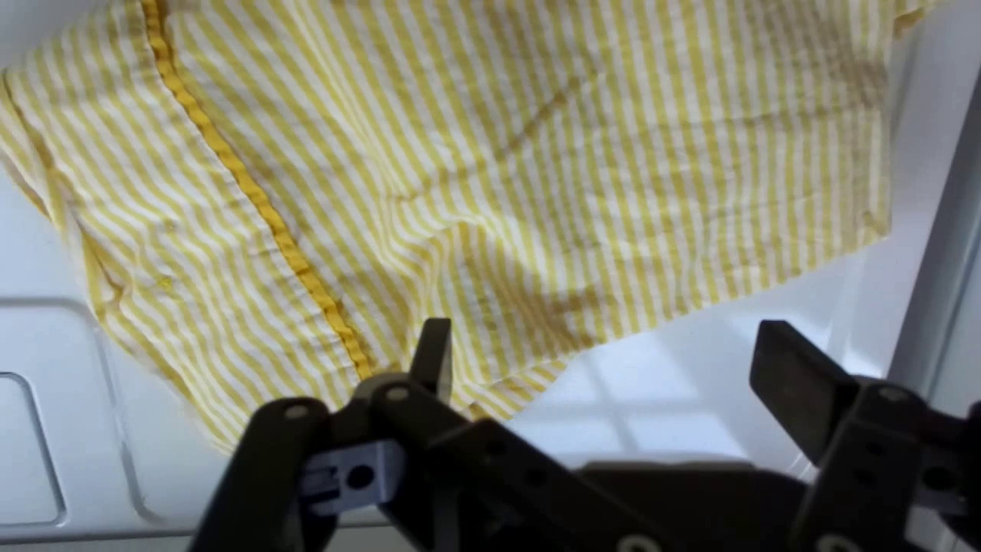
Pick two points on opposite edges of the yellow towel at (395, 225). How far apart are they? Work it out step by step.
Physical span: about 36.8 cm
Edge pixels: (55, 225), (888, 225)
Span in pixels = 888 - 55 = 833 px
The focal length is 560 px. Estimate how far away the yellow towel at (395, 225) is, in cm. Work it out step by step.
Distance from the camera = focal length * physical span / span in pixels = 560 * 36.8 / 833 = 24.7 cm
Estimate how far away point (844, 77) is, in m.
0.236
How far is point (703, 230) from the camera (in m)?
0.249
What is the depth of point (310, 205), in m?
0.237
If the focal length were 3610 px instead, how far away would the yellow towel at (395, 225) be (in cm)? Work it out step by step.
Distance from the camera = focal length * physical span / span in pixels = 3610 * 36.8 / 833 = 159.5 cm
